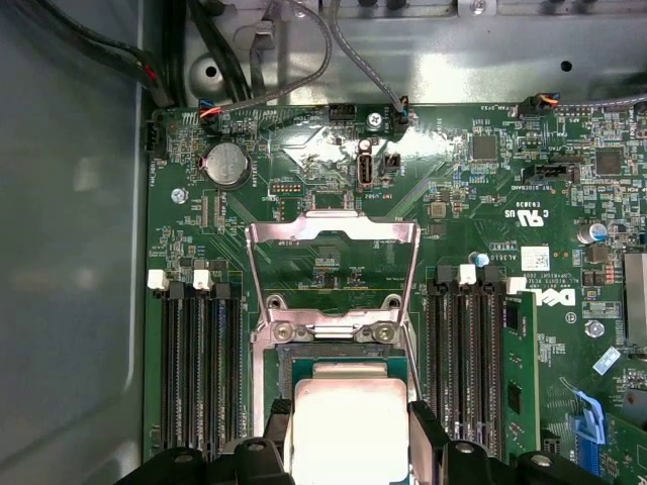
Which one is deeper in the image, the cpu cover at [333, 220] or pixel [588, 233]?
Pixel [588, 233].
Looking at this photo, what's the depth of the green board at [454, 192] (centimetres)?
Approx. 19 centimetres.
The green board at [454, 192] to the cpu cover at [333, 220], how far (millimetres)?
Approx. 81 millimetres.
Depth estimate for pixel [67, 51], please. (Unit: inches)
Approx. 6 inches.
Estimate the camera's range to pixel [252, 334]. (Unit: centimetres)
Approx. 19 centimetres.
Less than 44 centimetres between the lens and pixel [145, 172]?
Yes.
